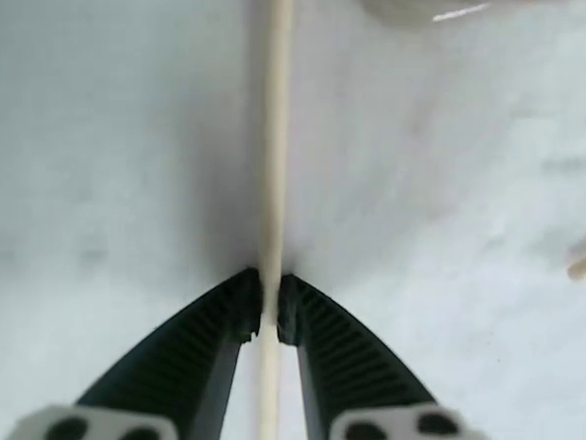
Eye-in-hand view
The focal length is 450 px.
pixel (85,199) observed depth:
124 mm
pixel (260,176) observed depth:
126 mm
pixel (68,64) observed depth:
108 mm
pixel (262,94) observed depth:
116 mm
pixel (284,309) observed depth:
121 mm
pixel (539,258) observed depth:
145 mm
